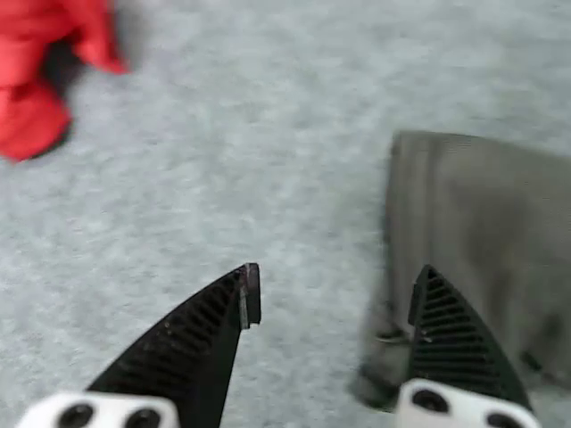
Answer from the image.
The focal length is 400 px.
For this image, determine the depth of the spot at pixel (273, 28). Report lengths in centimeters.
From where the picture was taken, the spot at pixel (273, 28) is about 19.1 centimeters away.
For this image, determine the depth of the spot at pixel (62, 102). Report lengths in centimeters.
From where the picture was taken, the spot at pixel (62, 102) is about 19.9 centimeters away.
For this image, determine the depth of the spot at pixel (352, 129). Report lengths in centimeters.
From where the picture was taken, the spot at pixel (352, 129) is about 19.9 centimeters away.
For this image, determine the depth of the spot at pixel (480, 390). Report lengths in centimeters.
From where the picture was taken, the spot at pixel (480, 390) is about 7.8 centimeters away.
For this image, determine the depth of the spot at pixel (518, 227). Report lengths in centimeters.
From where the picture was taken, the spot at pixel (518, 227) is about 20.3 centimeters away.
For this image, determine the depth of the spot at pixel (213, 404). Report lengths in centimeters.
From where the picture was taken, the spot at pixel (213, 404) is about 9.3 centimeters away.
